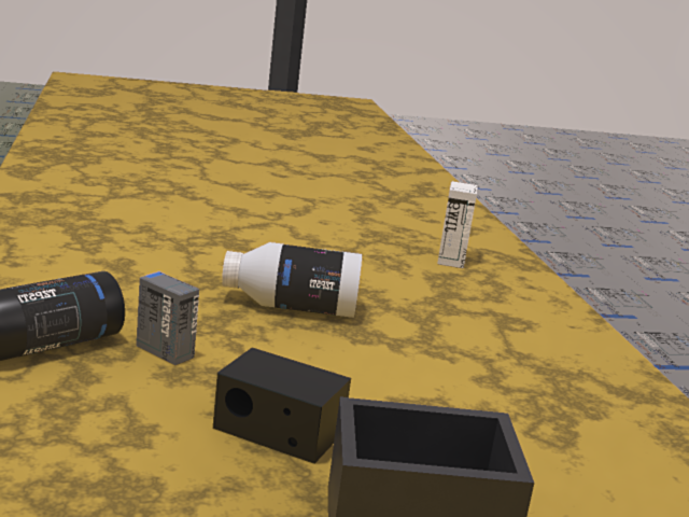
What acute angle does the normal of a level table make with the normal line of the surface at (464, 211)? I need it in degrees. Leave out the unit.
90
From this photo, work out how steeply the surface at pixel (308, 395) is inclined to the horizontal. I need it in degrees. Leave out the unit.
1
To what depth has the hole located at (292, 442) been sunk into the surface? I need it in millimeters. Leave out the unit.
3
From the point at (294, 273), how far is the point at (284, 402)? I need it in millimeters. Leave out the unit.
206
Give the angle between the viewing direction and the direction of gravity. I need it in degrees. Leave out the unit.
70
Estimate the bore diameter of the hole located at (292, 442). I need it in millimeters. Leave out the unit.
7
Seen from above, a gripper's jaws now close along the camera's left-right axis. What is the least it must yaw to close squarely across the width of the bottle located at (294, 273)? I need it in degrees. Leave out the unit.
90
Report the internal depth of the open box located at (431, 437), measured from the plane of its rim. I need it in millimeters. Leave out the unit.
53
